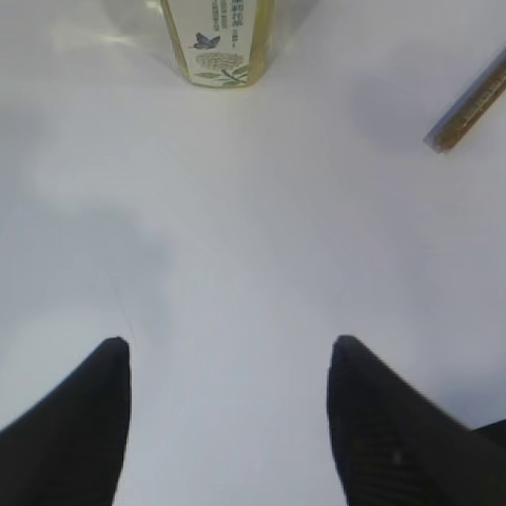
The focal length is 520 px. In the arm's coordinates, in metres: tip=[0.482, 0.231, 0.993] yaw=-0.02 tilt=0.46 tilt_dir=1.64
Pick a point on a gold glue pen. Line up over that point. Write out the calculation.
Gold glue pen: at (453, 131)
Going straight down, the gripper lands at: (238, 313)
Offset right in the picture ≈ 0.141 m
Offset up in the picture ≈ 0.122 m
Picture right, in the arm's axes = (cos(yaw), sin(yaw)) = (cos(-0.02), sin(-0.02)) = (1.000, -0.020)
Picture up, in the arm's axes = (-sin(yaw), cos(yaw)) = (0.020, 1.000)
Move = offset right · picture right + offset up · picture up = 0.141 · (1.000, -0.020) + 0.122 · (0.020, 1.000) = (0.143, 0.119) m
New position = tip + move = (0.482, 0.231) + (0.143, 0.119) = (0.625, 0.350) m
Length of the move = √(0.143² + 0.119²) = 0.186 m
Lined up before the move (within 0.02 m)? 0.186 ≥ 0.02, so no
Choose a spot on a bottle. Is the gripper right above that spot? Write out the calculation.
Bottle: at (219, 36)
Going straight down, the gripper lands at: (238, 313)
Offset right in the picture ≈ -0.010 m
Offset up in the picture ≈ 0.153 m
Picture right, in the arm's axes = (cos(yaw), sin(yaw)) = (cos(-0.02), sin(-0.02)) = (1.000, -0.020)
Picture up, in the arm's axes = (-sin(yaw), cos(yaw)) = (0.020, 1.000)
Move = offset right · picture right + offset up · picture up = -0.010 · (1.000, -0.020) + 0.153 · (0.020, 1.000) = (-0.007, 0.153) m
New position = tip + move = (0.482, 0.231) + (-0.007, 0.153) = (0.475, 0.384) m
Length of the move = √((-0.007)² + 0.153²) = 0.153 m
Lined up (within 0.02 m)? 0.153 ≥ 0.02, so no
